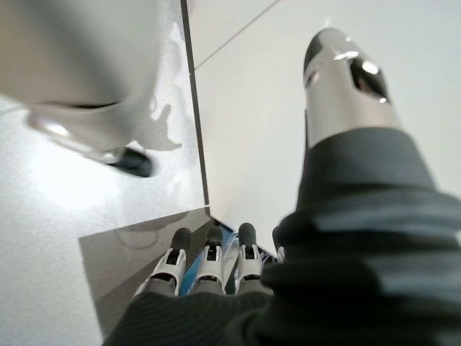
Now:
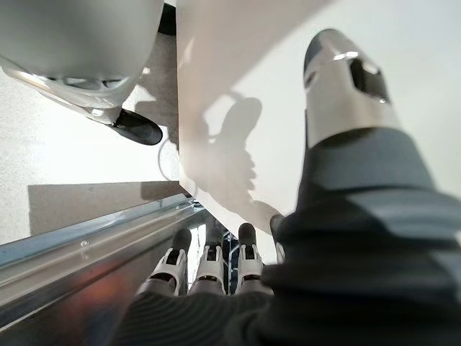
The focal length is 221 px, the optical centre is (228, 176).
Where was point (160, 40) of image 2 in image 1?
hidden
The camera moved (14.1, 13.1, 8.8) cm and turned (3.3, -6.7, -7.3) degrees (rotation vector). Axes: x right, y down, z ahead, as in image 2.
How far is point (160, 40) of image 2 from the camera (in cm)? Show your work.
In image 1: hidden, so can't triangulate
Depth ≈ 59.5 cm
